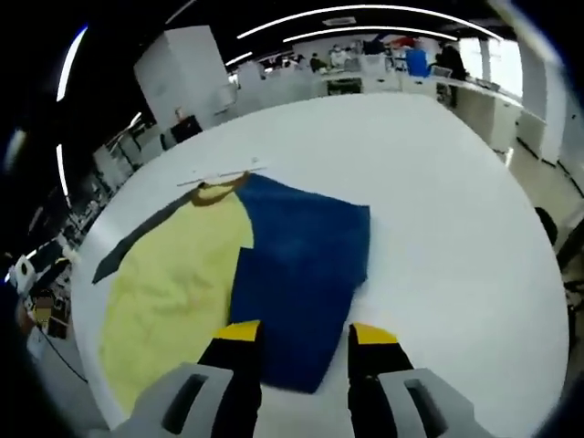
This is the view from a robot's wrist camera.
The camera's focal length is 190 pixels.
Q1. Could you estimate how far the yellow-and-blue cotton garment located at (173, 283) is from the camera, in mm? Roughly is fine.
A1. 179mm

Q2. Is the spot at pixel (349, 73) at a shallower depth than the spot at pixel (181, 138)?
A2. yes

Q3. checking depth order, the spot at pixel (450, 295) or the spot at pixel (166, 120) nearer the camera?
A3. the spot at pixel (450, 295)

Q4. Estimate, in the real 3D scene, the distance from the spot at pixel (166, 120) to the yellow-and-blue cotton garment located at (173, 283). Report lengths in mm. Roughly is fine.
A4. 3379mm

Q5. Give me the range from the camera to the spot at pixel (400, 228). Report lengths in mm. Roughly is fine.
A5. 170mm

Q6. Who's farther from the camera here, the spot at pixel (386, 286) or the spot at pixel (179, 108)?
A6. the spot at pixel (179, 108)

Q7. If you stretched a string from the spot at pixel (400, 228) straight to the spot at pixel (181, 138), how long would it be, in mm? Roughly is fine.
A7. 2947mm

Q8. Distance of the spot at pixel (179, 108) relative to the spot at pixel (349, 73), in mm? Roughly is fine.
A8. 2311mm

